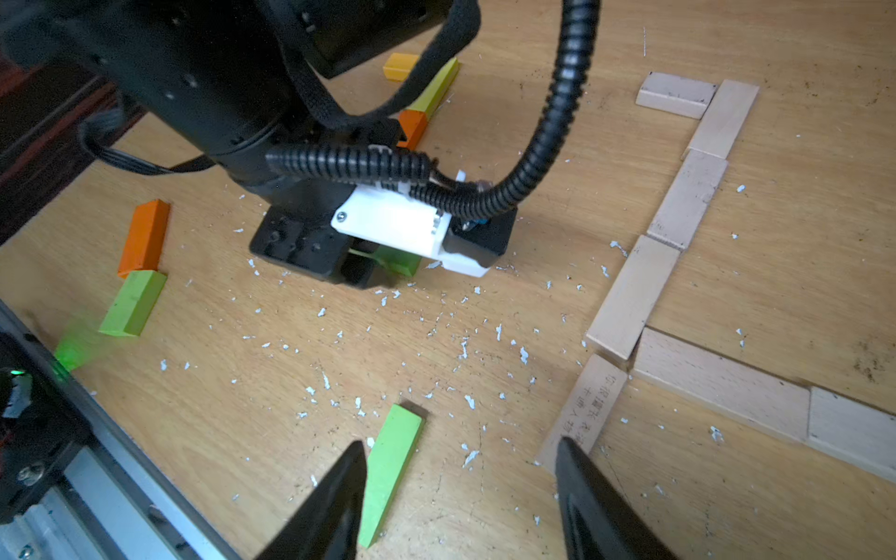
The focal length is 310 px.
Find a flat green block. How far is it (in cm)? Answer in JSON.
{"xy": [393, 466], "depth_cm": 20.5}
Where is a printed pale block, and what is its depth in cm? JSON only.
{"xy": [586, 408], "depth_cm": 19.9}
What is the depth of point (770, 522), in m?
0.17
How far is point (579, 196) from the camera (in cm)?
28.0
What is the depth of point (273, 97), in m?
0.13
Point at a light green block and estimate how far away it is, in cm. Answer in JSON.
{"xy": [134, 302], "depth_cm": 30.0}
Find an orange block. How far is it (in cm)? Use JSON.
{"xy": [145, 238], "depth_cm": 33.5}
